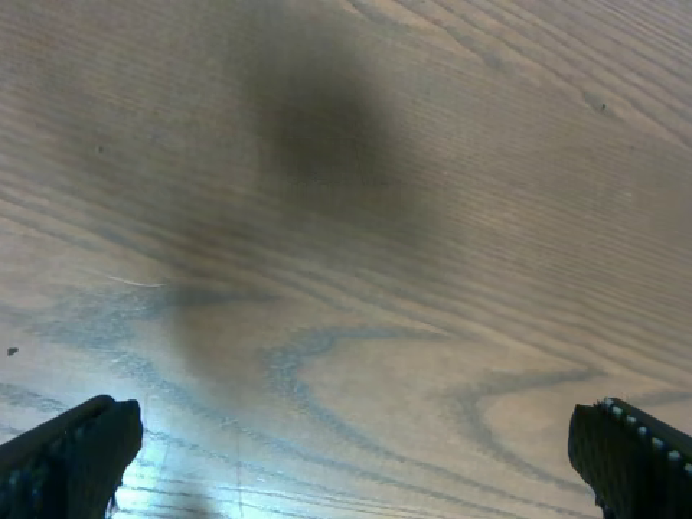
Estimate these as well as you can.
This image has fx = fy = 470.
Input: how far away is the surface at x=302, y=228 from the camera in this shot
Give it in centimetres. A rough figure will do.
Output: 26 centimetres
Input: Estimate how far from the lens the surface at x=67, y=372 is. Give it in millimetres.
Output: 225 millimetres
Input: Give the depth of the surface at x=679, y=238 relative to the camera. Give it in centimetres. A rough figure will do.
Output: 33 centimetres
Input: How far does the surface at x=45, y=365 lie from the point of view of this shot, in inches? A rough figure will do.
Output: 9 inches
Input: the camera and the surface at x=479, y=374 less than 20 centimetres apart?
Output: no
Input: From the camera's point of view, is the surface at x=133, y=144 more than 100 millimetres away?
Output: yes
